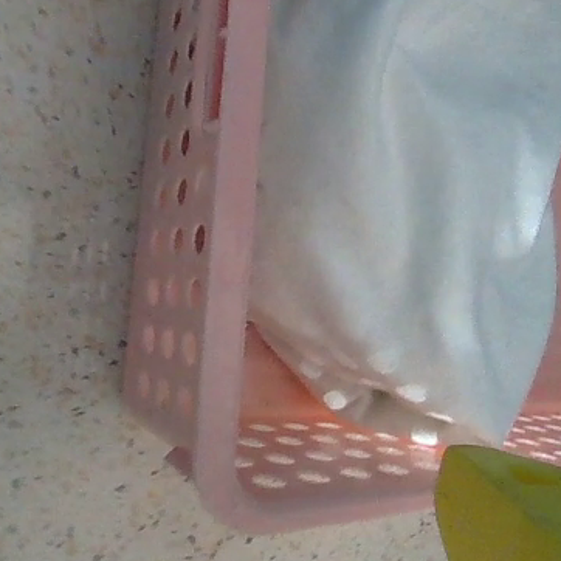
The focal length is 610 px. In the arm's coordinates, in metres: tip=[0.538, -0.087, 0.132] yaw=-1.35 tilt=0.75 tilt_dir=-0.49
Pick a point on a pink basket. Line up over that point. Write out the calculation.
Pink basket: pixel (273, 462)
Where the gripper would land: (23, 381)
Gap right in the image ≈ 0.057 m
Gap up in the image ≈ -0.020 m
Image right, in the arm's axes = (cos(yaw), sin(yaw)) = (cos(-1.35), sin(-1.35)) = (0.219, -0.976)
Image up, in the arm's axes = (-sin(yaw), cos(yaw)) = (0.976, 0.219)
Move = gap right × image right + gap up × image up = 0.057 × (0.219, -0.976) + (-0.020) × (0.976, 0.219) = (-0.007, -0.060) m
New position = tip + move = (0.538, -0.087) + (-0.007, -0.060) = (0.531, -0.147) m
Length of the move = √((-0.007)² + (-0.060)²) = 0.060 m
Lined up to begin with (within 0.02 m)? 0.060 ≥ 0.02, so no
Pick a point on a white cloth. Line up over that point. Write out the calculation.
White cloth: pixel (439, 5)
Where the gripper would land: (23, 381)
Gap right in the image ≈ 0.092 m
Gap up in the image ≈ 0.109 m
Image right, in the arm's axes = (cos(yaw), sin(yaw)) = (cos(-1.35), sin(-1.35)) = (0.219, -0.976)
Image up, in the arm's axes = (-sin(yaw), cos(yaw)) = (0.976, 0.219)
Move = gap right × image right + gap up × image up = 0.092 × (0.219, -0.976) + 0.109 × (0.976, 0.219) = (0.127, -0.066) m
New position = tip + move = (0.538, -0.087) + (0.127, -0.066) = (0.665, -0.153) m
Length of the move = √(0.127² + (-0.066)²) = 0.143 m
Lined up to begin with (within 0.02 m)? 0.143 ≥ 0.02, so no
